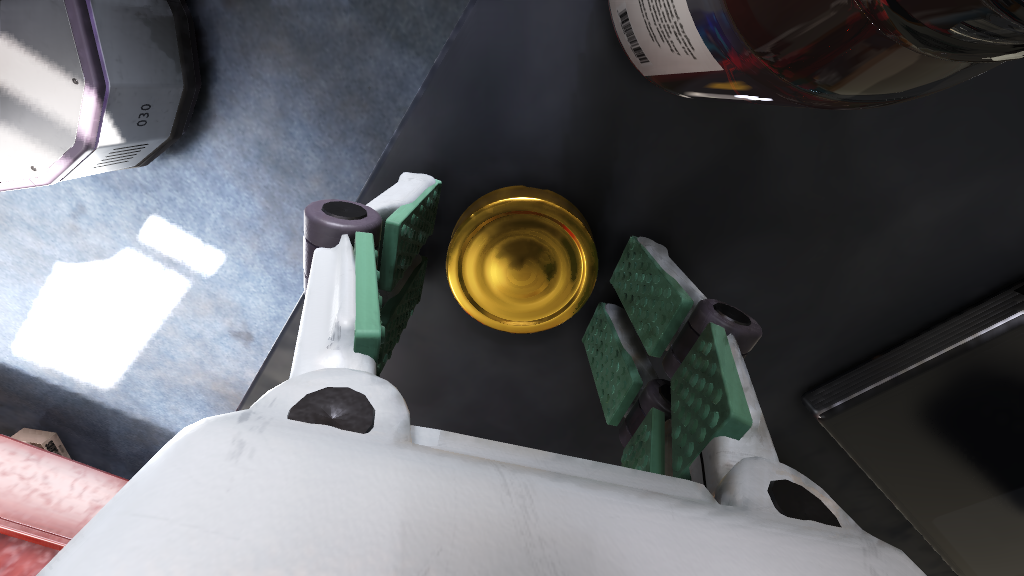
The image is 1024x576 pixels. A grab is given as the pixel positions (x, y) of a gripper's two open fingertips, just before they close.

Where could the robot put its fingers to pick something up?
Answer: [[425, 259], [619, 257]]

